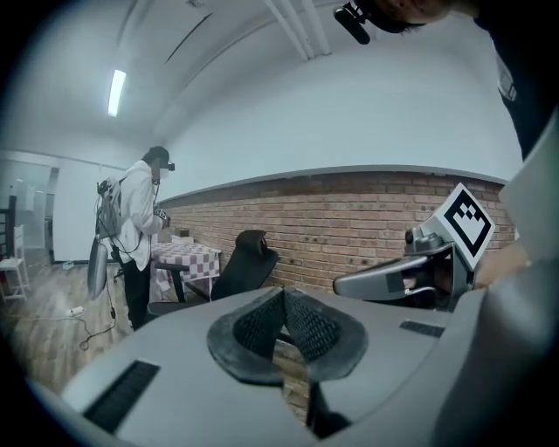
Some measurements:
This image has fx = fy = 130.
depth from camera for the point at [211, 162]
(Unit: cm) Return JSON. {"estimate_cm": 130.2}
Any checked cloth in view? Return JSON. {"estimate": true}
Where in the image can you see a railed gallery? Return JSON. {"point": null}
Checking: how far is the point at [293, 223] from the point at [327, 276], in cm? Return JSON. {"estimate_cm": 46.3}
